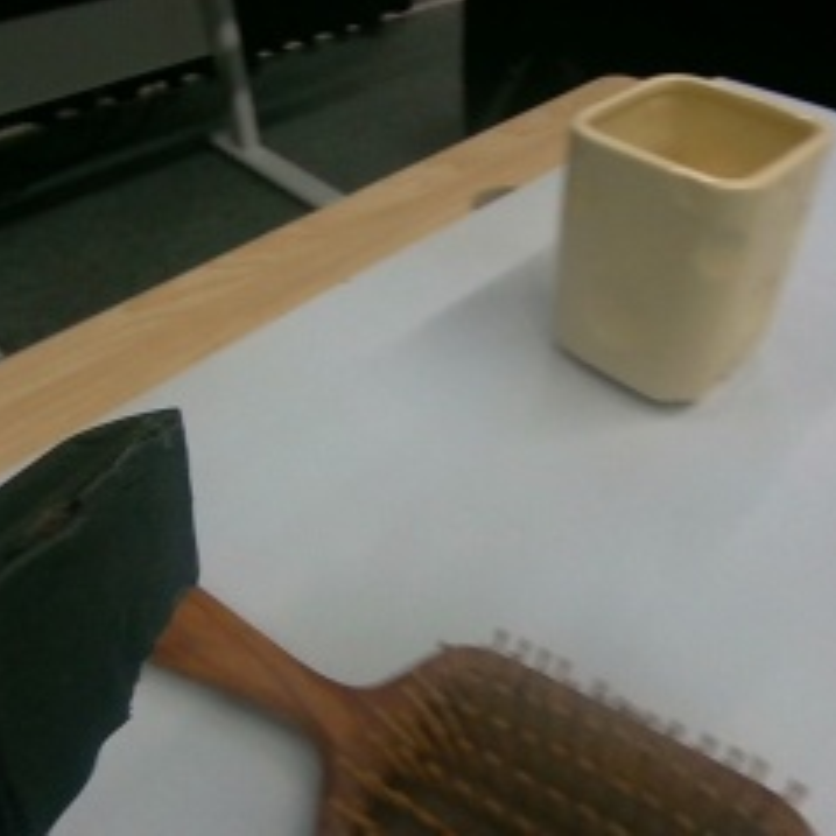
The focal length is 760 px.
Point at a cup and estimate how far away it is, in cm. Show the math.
Location: (732, 145)
Opposite edges: (621, 384), (717, 84)
Apparent size = sqrt((717 - 621)^2 + (384 - 84)^2) = 315 px
Physical size: about 13.2 cm
Distance = focal length * physical size / apparent size = 760 * 13.2 / 315 = 31.8 cm
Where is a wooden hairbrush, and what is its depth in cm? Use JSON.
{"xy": [470, 746], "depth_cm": 20.7}
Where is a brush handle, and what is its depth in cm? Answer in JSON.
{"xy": [218, 652], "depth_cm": 23.6}
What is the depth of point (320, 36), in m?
2.140
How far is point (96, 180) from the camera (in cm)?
172.2
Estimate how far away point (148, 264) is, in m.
1.500
